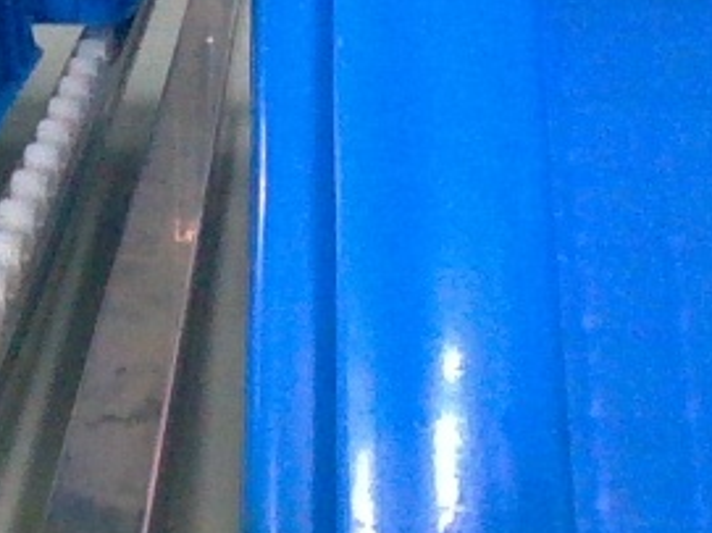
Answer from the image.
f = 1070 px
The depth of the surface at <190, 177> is 0.592 m.
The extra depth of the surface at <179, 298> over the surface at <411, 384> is 0.414 m.
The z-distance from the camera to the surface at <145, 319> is 0.471 m.
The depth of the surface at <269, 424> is 0.080 m.
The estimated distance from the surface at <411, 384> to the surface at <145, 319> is 0.412 m.
